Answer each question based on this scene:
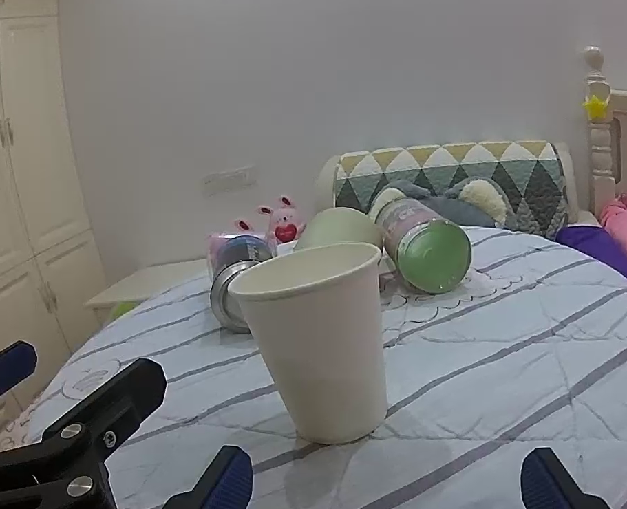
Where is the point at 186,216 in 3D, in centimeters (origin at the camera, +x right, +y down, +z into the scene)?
(-53.4, -17.5, 174.5)

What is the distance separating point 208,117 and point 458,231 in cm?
142.6

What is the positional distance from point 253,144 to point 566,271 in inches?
52.51

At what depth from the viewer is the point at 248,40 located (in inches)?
54.89

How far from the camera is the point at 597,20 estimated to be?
0.927 metres

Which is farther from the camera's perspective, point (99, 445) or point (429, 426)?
point (429, 426)

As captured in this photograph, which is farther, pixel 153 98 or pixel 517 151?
pixel 153 98

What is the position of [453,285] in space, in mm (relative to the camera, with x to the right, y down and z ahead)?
(118, 25, 345)

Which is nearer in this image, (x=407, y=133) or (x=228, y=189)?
(x=407, y=133)

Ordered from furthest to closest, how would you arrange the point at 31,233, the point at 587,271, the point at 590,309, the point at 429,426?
the point at 31,233, the point at 587,271, the point at 590,309, the point at 429,426

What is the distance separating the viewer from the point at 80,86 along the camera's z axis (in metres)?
1.770

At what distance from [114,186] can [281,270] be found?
1.914 m

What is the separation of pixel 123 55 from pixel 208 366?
1.830m

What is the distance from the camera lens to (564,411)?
0.167 metres

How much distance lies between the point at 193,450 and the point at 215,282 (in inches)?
6.16

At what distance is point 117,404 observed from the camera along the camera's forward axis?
118mm

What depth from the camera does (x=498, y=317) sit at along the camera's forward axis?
280 millimetres

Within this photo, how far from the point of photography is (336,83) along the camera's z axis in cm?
132.8

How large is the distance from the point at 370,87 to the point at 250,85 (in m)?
0.437

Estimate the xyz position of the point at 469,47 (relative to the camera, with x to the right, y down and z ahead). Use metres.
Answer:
(0.433, -0.654, 1.125)

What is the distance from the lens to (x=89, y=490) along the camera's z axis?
0.074 meters

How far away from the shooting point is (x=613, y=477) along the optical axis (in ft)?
0.409

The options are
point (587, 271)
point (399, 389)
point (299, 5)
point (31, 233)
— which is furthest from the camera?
point (31, 233)
